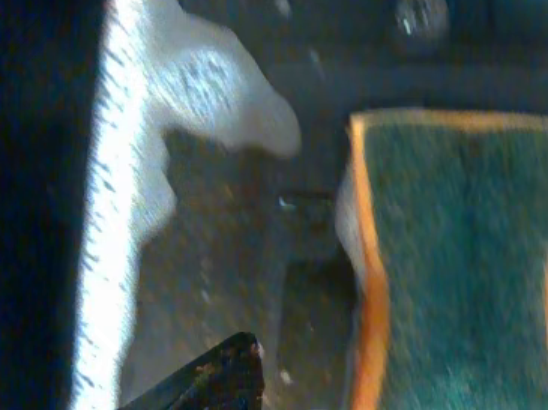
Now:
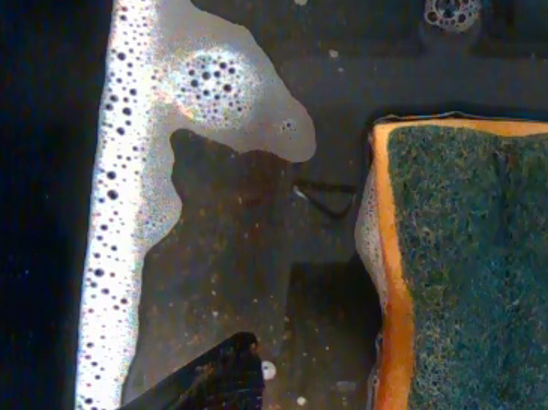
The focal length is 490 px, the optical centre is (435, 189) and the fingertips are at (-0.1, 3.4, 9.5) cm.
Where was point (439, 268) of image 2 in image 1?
[410, 244]
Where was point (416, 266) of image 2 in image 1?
[390, 244]
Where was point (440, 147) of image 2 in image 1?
[410, 136]
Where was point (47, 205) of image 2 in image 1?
[48, 196]
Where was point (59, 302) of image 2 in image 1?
[59, 287]
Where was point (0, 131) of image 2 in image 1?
[3, 124]
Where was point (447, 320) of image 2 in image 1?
[419, 291]
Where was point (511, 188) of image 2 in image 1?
[474, 173]
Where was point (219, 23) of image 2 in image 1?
[207, 25]
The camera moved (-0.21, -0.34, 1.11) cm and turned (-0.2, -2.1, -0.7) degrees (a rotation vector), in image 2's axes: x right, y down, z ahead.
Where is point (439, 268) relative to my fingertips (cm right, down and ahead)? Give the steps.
In image 1: (410, 244)
Lens distortion: small
Corrected for the turn = (410, 244) rotated by (0.2, 2.1, 0.7) degrees = (427, 242)
Shift in y = 242 - 268 = -26 px
Pixels from centre = 242 - 189 = 53 px
Depth = (focal length * move down - pixels from centre * move ahead) / shift = (490 * (-0.34) - 53 * 1.11) / (-26) = (-166.6 - 58.83) / (-26) = -225.43 / (-26) = 8.7 cm
Right of the camera = (x - centre x) * depth / focal length = (439 - 435) * 8.7 / 490 = 0.1 cm
Down from the camera = (y - centre y) * depth / focal length = (268 - 189) * 8.7 / 490 = 1.4 cm
From the fingertips = (right, down, depth) - fingertips = (0.1, 1.4, 8.7) - (-0.1, 3.4, 9.5) = (0.2, -2.0, -0.8) cm
Between the fingers? no
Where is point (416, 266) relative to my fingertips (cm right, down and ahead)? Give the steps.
In image 1: (390, 244)
Lens distortion: small
Corrected for the turn = (390, 244) rotated by (0.2, 2.1, 0.7) degrees = (407, 242)
Shift in y = 242 - 266 = -24 px
Pixels from centre = 242 - 189 = 53 px
Depth = (focal length * move down - pixels from centre * move ahead) / shift = (490 * (-0.34) - 53 * 1.11) / (-24) = (-166.6 - 58.83) / (-24) = -225.43 / (-24) = 9.4 cm
Right of the camera = (x - centre x) * depth / focal length = (416 - 435) * 9.4 / 490 = -0.4 cm
Down from the camera = (y - centre y) * depth / focal length = (266 - 189) * 9.4 / 490 = 1.5 cm
From the fingertips = (right, down, depth) - fingertips = (-0.4, 1.5, 9.4) - (-0.1, 3.4, 9.5) = (-0.3, -1.9, -0.1) cm
Between the fingers? maybe
